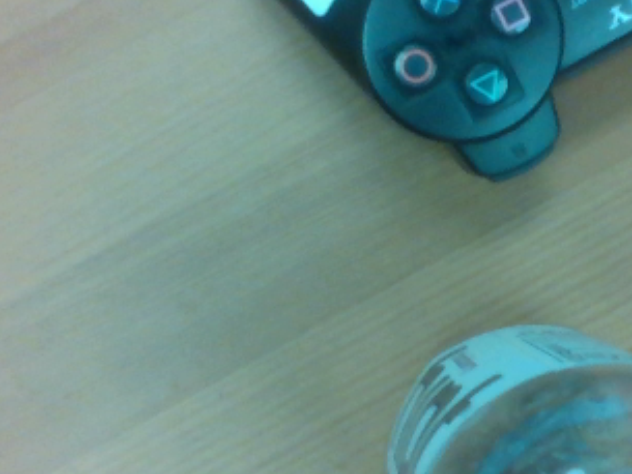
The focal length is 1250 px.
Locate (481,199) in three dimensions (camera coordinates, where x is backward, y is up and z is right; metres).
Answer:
(-0.317, 0.009, 0.042)

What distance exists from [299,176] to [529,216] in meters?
0.059

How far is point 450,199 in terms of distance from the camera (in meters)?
0.317

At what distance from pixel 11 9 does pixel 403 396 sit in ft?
0.452

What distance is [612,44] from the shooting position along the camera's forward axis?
28.6cm

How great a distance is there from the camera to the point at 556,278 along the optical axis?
316 mm

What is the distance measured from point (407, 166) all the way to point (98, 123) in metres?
0.078

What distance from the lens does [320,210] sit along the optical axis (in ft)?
1.040

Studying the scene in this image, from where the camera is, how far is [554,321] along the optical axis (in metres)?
0.315

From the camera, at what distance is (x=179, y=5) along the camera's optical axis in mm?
318

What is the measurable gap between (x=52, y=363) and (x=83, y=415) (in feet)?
0.049

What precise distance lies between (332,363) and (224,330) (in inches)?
1.11

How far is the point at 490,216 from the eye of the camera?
0.317 m

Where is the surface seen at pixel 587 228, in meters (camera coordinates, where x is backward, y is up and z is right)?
(-0.316, 0.002, 0.069)

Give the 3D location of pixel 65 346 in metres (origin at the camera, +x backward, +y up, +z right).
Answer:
(-0.316, -0.027, -0.062)

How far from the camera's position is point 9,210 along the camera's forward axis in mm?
317

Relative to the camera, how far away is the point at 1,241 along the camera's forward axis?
1.041 feet

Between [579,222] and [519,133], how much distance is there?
40mm
